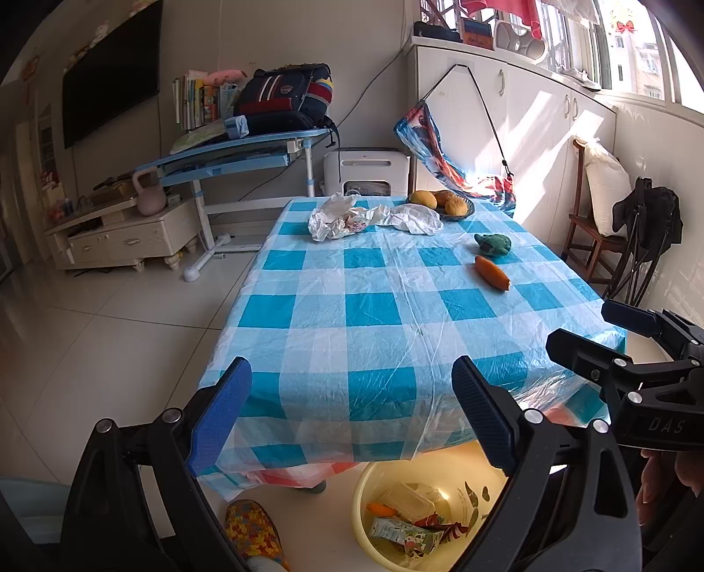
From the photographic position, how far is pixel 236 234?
1482 millimetres

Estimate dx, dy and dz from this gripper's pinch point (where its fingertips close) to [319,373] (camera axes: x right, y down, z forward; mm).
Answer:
(-24, 36, 80)

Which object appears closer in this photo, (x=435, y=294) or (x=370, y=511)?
(x=435, y=294)

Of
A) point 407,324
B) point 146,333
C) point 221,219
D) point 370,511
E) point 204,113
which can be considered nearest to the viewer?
point 407,324

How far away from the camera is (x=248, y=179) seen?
50.76 inches

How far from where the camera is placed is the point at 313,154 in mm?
1124

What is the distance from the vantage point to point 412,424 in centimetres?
21.9

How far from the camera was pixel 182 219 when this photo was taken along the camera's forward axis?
3.826ft

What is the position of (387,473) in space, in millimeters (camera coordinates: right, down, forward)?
(61, 307, 365)

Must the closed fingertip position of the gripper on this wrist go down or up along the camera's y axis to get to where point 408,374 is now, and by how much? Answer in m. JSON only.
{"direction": "down", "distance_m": 0.037}

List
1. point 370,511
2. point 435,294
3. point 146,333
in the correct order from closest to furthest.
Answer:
point 435,294, point 370,511, point 146,333

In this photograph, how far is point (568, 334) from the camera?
0.337 ft

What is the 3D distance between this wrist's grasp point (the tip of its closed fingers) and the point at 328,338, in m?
0.12

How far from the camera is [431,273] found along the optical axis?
0.34m

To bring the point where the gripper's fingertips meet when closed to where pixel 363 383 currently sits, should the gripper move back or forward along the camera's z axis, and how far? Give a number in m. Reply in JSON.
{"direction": "forward", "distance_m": 0.073}

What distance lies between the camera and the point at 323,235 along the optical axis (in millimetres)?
406

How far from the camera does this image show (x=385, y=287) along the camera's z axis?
31.4 centimetres

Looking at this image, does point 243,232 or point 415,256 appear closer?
point 415,256

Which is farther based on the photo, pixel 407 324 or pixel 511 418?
pixel 407 324

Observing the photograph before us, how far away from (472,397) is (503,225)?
1.626 ft

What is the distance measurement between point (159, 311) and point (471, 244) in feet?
3.80

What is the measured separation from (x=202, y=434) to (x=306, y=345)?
0.571 ft

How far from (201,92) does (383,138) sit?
3.068ft

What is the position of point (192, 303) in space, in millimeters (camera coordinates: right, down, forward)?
(-657, 75, 990)

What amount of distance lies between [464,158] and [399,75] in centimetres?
51.7

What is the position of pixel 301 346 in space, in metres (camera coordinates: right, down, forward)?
(-0.044, 0.055, 0.237)

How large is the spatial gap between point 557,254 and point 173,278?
80.99 inches
